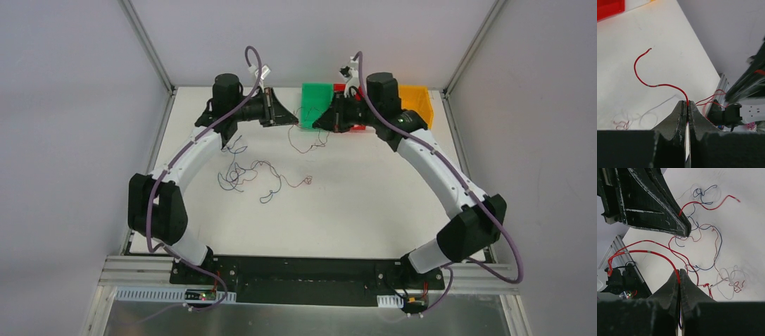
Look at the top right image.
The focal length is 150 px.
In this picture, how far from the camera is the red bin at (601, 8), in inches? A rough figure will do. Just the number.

13

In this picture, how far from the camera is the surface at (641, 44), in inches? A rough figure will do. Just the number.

18

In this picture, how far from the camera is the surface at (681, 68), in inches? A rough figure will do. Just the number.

23

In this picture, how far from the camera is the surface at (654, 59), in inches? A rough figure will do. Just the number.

19

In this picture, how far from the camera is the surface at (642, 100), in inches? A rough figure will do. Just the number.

17

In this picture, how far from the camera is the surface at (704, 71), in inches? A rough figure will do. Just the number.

27

